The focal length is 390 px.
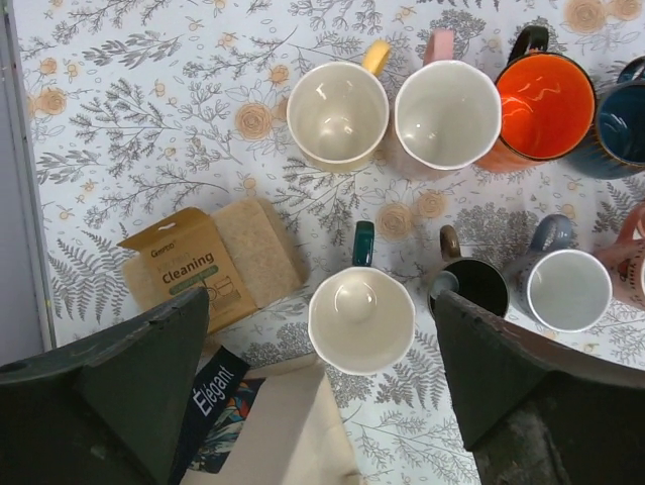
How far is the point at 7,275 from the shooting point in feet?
1.376

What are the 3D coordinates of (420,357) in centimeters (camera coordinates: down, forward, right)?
(11.9, 40.8, 10.2)

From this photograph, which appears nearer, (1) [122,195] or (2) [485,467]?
(2) [485,467]

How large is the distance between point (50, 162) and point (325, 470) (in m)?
0.428

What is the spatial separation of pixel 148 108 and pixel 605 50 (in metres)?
0.479

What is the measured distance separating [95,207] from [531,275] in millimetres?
434

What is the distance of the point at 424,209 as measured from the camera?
408mm

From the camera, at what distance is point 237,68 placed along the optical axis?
0.416 metres

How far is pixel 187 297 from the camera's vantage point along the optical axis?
129 mm

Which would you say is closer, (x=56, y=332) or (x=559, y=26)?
(x=559, y=26)

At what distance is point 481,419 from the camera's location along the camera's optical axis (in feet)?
0.338

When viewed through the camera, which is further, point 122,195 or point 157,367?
point 122,195

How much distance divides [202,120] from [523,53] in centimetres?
31.5

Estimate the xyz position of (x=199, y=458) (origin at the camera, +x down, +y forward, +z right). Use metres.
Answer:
(0.150, 0.270, -0.086)

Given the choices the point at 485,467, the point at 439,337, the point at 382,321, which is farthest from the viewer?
the point at 382,321

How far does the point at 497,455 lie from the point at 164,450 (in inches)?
3.46

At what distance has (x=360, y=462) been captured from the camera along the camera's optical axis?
0.411 metres

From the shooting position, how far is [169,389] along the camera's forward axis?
111 millimetres

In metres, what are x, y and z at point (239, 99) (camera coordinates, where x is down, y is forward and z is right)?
(-0.151, 0.416, -0.087)

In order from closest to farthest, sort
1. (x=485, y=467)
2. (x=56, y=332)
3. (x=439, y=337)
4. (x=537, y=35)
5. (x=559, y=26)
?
(x=485, y=467)
(x=439, y=337)
(x=537, y=35)
(x=559, y=26)
(x=56, y=332)

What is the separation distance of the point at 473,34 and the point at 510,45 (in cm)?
3.9

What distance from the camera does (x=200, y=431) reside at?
28.6cm

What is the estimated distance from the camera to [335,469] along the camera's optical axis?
391 millimetres
